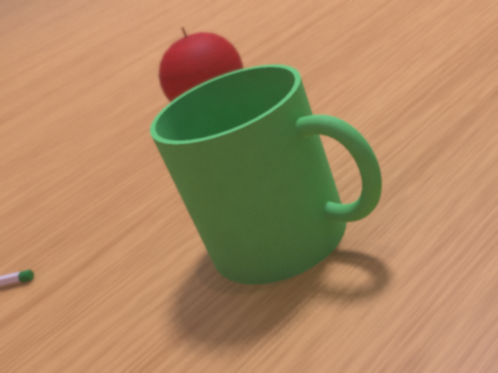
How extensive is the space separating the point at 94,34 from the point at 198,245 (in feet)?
2.772

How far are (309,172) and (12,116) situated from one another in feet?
2.074

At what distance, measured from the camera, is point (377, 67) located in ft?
1.710

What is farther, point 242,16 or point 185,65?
point 242,16

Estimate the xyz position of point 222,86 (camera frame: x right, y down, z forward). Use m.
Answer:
(-0.016, -0.060, 0.351)

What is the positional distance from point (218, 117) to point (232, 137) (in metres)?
0.084

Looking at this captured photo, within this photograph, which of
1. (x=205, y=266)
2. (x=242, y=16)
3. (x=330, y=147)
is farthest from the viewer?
(x=242, y=16)

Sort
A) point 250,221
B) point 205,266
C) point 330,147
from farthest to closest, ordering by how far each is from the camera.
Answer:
point 330,147
point 205,266
point 250,221

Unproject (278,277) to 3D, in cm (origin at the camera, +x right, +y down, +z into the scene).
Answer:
(1.6, 5.0, 32.0)

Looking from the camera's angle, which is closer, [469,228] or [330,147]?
[469,228]

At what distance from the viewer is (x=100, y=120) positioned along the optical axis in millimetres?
664

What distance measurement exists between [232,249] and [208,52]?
0.254 m

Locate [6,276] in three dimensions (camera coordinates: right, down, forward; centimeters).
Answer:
(-17.2, 6.4, 41.7)

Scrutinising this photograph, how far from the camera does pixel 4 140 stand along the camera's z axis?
28.77 inches

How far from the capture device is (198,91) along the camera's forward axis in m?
0.348

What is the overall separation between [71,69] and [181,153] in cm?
71.1

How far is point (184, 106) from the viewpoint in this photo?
34.5cm

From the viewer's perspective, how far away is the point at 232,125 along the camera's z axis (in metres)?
0.363

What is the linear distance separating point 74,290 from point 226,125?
0.148 m

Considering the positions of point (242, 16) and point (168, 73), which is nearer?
point (168, 73)

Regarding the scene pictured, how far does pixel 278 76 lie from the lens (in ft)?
1.094

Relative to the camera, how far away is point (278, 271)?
0.318 metres

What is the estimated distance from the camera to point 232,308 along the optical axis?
1.038 feet
